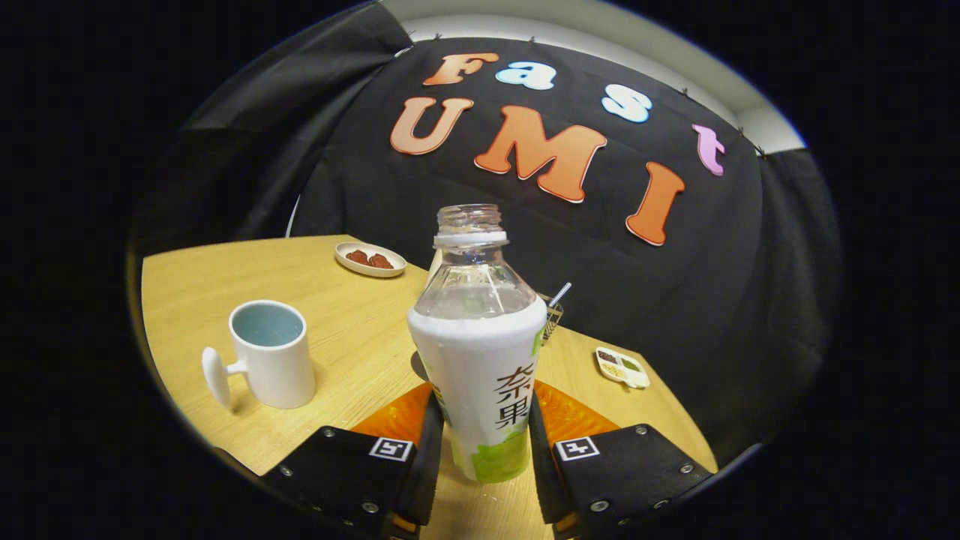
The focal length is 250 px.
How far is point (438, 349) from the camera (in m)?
0.084
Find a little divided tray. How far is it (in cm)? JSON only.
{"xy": [622, 366], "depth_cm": 47.0}
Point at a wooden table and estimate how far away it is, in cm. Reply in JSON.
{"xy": [331, 359], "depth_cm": 23.4}
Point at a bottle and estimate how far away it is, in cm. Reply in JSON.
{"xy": [480, 352], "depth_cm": 8.1}
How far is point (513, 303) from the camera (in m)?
0.088
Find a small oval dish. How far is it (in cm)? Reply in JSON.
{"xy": [370, 259], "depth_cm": 55.6}
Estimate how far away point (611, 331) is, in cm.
70.1
